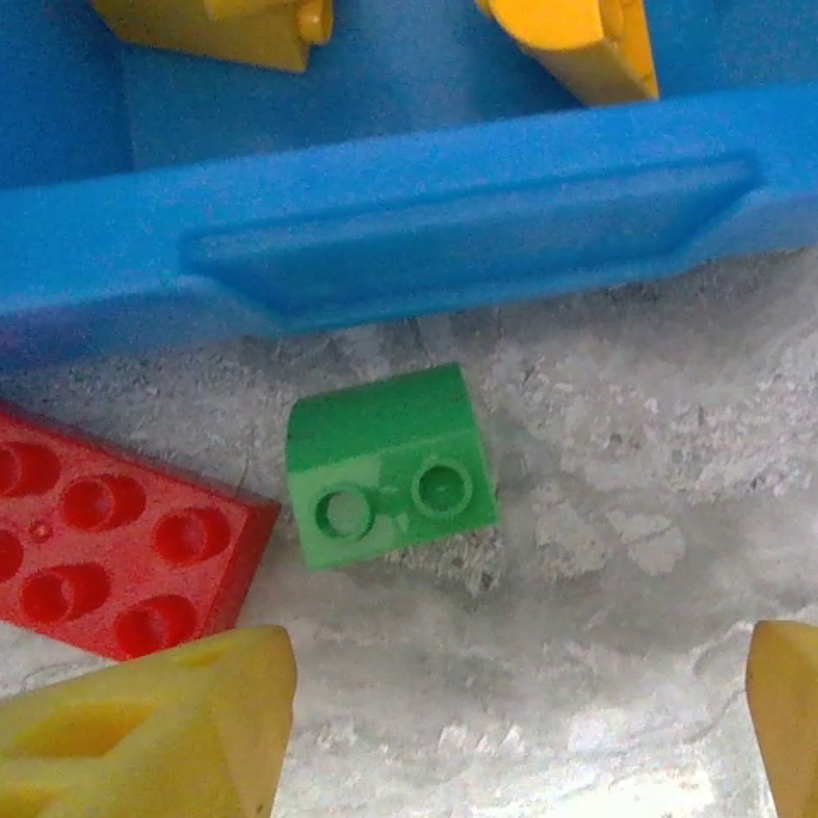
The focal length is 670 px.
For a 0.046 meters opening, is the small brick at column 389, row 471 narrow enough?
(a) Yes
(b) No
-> a
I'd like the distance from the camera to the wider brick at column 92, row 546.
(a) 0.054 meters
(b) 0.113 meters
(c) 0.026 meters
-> b
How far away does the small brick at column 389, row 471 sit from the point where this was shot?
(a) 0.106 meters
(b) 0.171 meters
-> a
